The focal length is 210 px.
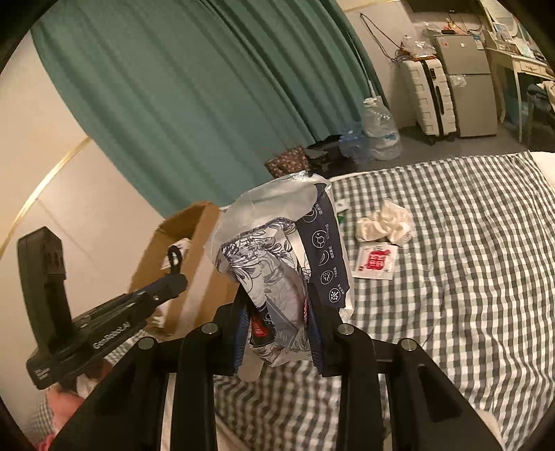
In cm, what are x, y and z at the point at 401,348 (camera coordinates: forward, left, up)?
(6.2, -4.6, -4.4)

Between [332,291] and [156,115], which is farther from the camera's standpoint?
[156,115]

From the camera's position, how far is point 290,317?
10.3 cm

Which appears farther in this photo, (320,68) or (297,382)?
(320,68)

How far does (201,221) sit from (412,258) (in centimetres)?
36.6

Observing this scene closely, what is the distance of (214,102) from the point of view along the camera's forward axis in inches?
45.68

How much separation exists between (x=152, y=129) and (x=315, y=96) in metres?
1.494

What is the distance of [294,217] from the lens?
11.1 centimetres

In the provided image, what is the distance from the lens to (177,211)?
1015 millimetres

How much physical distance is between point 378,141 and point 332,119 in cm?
72.8

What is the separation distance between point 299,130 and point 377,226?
1.926m

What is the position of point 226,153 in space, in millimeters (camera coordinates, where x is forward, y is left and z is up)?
(1208, 309, 477)

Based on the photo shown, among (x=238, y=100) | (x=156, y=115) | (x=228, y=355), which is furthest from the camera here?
(x=238, y=100)

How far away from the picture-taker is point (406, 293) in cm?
24.6

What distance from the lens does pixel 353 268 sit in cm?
32.3

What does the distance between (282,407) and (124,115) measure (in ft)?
3.829

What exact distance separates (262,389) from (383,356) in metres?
0.287

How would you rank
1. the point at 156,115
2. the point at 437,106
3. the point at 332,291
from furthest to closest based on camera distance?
the point at 437,106
the point at 156,115
the point at 332,291

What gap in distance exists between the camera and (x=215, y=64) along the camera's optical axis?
1.160 metres

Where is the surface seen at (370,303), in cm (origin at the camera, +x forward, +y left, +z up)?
(27.3, -13.2, -10.2)

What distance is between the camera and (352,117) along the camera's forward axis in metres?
1.727

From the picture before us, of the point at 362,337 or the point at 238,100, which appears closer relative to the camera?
the point at 362,337

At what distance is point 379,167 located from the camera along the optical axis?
1.344 metres
